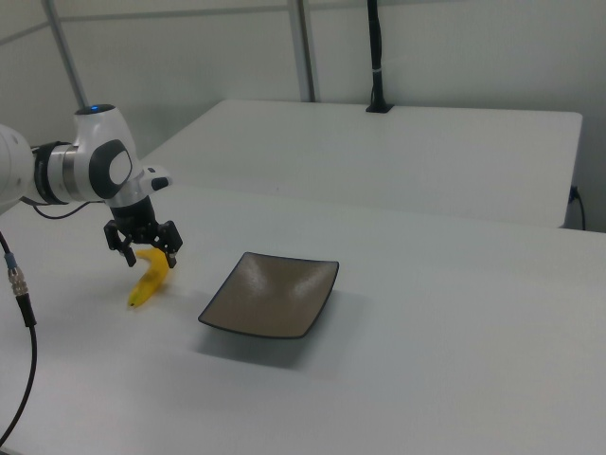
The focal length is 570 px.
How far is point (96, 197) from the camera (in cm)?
94.4
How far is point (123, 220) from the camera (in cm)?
108.2
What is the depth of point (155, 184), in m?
1.080
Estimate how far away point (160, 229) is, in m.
1.120
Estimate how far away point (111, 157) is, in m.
0.941
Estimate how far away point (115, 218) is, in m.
1.090
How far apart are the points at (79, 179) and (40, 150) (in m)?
0.099
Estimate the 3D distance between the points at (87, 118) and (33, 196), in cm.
15.6
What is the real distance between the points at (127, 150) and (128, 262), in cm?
27.2
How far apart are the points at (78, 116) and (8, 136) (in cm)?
27.3
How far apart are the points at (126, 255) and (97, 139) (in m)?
0.305
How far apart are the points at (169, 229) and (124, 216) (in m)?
0.089
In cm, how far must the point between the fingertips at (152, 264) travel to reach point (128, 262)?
5.0
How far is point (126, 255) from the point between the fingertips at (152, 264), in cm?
5.6
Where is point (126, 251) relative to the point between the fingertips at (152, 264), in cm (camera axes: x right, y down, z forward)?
-5.0, -2.8, -1.4
